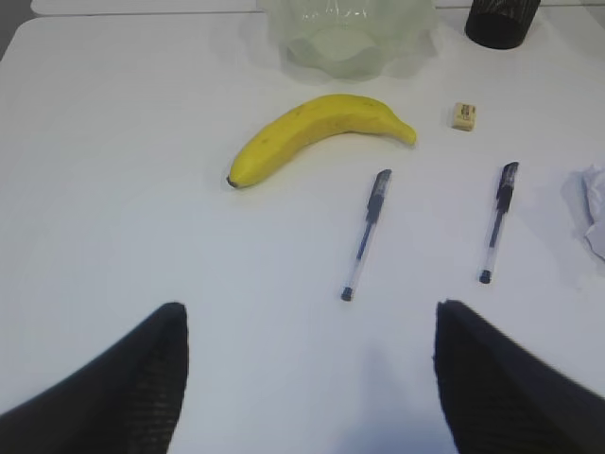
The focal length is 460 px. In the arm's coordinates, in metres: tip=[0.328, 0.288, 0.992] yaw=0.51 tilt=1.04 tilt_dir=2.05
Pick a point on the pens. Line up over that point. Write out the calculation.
Pens: pixel (368, 232)
Where the gripper would land: below the picture
Error right in the picture ≈ 0.069 m
Error up in the picture ≈ 0.196 m
Picture right, in the arm's axes = (cos(yaw), sin(yaw)) = (cos(0.51), sin(0.51)) = (0.873, 0.488)
Picture up, in the arm's axes = (-sin(yaw), cos(yaw)) = (-0.488, 0.873)
Move = error right · picture right + error up · picture up = 0.069 · (0.873, 0.488) + 0.196 · (-0.488, 0.873) = (-0.035, 0.205) m
Goal = tip + move = (0.328, 0.288) + (-0.035, 0.205) = (0.293, 0.493) m
Length of the move = √((-0.035)² + 0.205²) = 0.208 m
Lined up to begin with (within 0.02 m)? 0.208 ≥ 0.02, so no
